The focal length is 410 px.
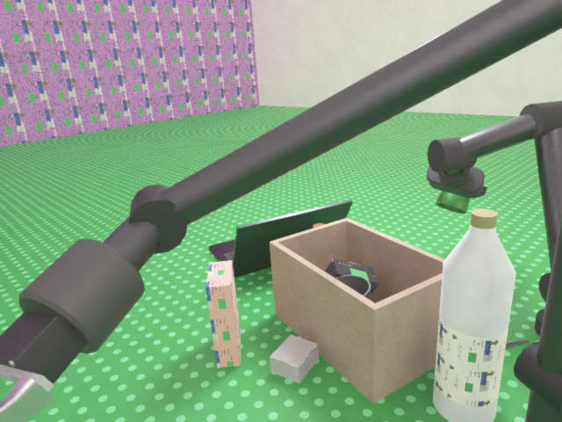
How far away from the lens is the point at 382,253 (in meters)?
0.831

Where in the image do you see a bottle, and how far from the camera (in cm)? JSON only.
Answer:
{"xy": [473, 323], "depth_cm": 53.5}

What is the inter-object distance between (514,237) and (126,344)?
103.4 cm

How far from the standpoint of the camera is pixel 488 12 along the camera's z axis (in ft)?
1.048

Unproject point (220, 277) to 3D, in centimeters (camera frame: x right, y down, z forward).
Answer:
(-10.4, 11.4, 71.6)

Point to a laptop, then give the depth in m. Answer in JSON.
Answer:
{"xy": [268, 230], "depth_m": 0.963}

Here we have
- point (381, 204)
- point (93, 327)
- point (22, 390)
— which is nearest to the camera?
point (22, 390)

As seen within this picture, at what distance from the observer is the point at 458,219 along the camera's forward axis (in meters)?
1.312

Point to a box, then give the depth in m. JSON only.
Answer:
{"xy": [224, 313], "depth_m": 0.706}

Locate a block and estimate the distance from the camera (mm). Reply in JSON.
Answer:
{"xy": [294, 358], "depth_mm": 704}

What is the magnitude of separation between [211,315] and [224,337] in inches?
1.97

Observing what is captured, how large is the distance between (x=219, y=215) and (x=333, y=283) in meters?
0.884

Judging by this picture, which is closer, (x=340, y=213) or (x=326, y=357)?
(x=326, y=357)

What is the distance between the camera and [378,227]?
4.248 ft

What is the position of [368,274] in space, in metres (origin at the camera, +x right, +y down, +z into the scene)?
(0.171, 0.125, 0.813)

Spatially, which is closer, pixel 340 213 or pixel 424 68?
pixel 424 68

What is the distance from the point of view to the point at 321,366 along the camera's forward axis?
28.74 inches

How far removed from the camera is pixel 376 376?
24.77 inches

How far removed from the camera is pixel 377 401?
64.7cm

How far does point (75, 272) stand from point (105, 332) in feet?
0.175

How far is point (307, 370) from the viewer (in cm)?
71.4
